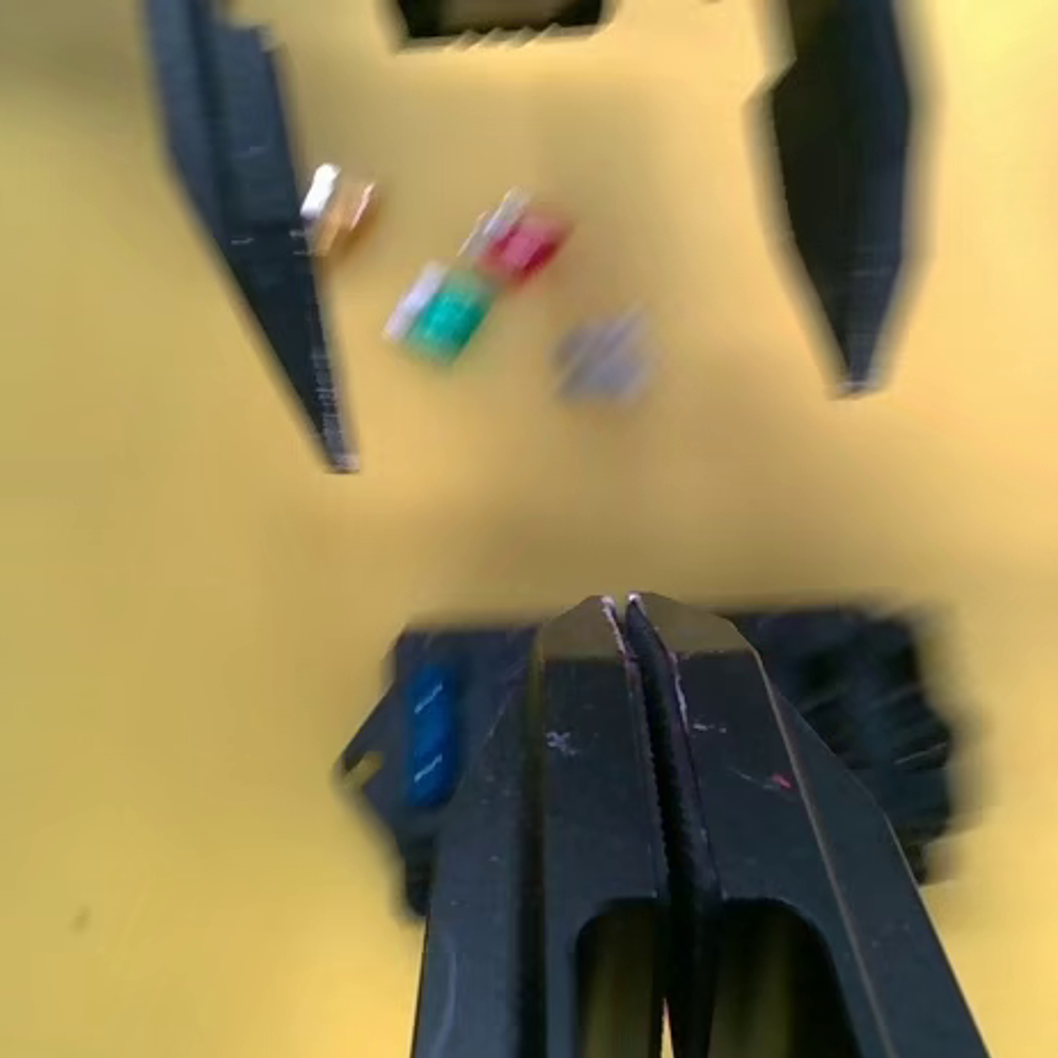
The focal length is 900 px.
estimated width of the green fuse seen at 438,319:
18 mm
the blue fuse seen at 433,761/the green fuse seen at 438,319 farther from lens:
the green fuse
